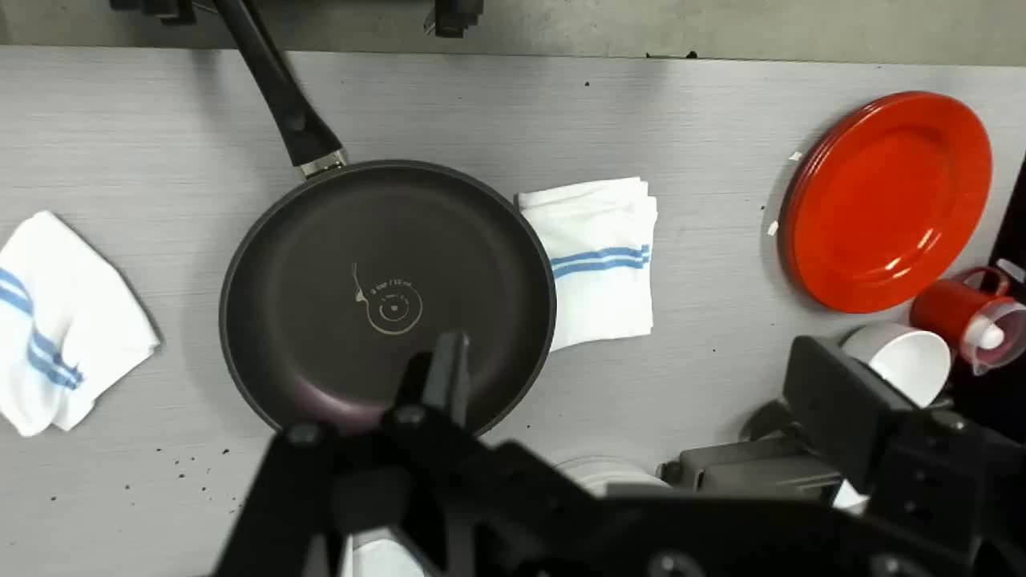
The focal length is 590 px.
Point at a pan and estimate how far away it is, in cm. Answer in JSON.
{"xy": [393, 257], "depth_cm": 57.7}
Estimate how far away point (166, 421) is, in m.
0.591
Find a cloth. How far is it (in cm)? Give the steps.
Position in the image: (589, 217)
Opposite edges: (583, 183), (610, 338)
Size in pixels = √((610 − 583)² + (338 − 183)²) = 157 px
Physical size ≈ 16.7 cm
Distance = focal length × physical size / size in pixels = 590 × 16.7 / 157 = 62.8 cm
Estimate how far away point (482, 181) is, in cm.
57.9
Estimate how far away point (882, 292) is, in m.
0.697
